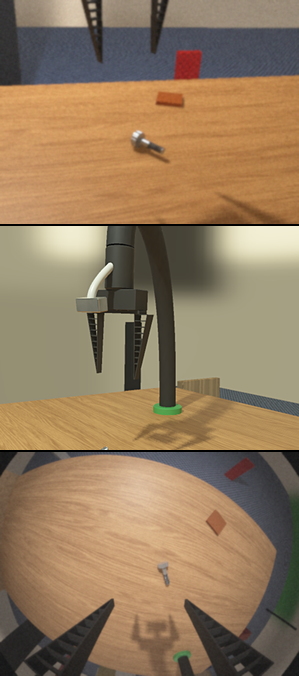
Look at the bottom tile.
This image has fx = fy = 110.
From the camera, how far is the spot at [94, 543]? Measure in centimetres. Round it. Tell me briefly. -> The spot at [94, 543] appears at a camera distance of 28 cm.
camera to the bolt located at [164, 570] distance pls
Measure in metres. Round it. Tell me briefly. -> Along the camera's viewing axis, the bolt located at [164, 570] is 0.27 m out.
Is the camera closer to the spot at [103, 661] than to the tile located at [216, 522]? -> No
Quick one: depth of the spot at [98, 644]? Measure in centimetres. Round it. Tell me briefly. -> Seen from the camera, the spot at [98, 644] lies at a depth of 35 cm.
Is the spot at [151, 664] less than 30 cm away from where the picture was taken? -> No
